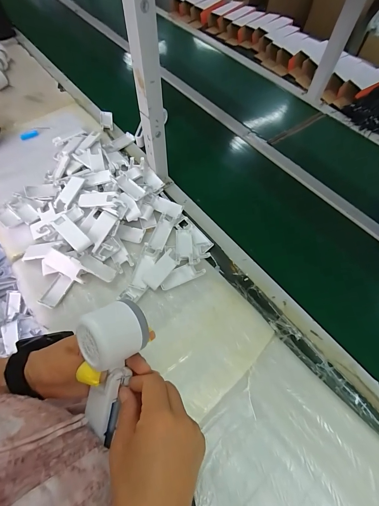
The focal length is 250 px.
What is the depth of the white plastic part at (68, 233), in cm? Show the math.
Endpoints: (57, 218), (86, 249)
Real size: about 9.5 cm
Size in pixels = sqrt((86 - 57)^2 + (249 - 218)^2) = 42 px
Depth = focal length * real size / size in pixels = 250 * 9.5 / 42 = 56.5 cm
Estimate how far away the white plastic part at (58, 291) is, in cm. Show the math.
Endpoints: (67, 276), (46, 306)
Real size: about 7.8 cm
Size in pixels = sqrt((67 - 46)^2 + (306 - 276)^2) = 37 px
Depth = focal length * real size / size in pixels = 250 * 7.8 / 37 = 52.7 cm
